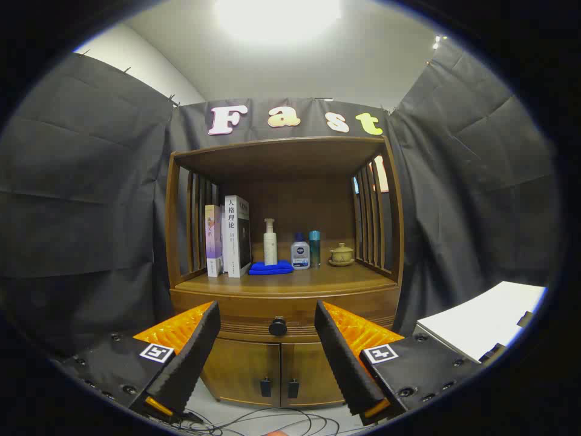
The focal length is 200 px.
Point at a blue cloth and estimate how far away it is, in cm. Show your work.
Position in the image: (258, 270)
Opposite edges: (249, 269), (292, 266)
Size in the image = √((292 − 249)² + (269 − 266)²) = 43 px
Real size ≈ 12.8 cm
Depth = focal length × real size ÷ size in the image = 200 × 12.8 ÷ 43 = 59.5 cm
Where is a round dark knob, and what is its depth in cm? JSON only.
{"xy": [277, 329], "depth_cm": 34.1}
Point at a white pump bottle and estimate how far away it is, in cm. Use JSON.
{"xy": [269, 237], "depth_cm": 64.9}
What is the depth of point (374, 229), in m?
0.52
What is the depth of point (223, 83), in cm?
248.4
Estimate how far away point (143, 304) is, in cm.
74.9
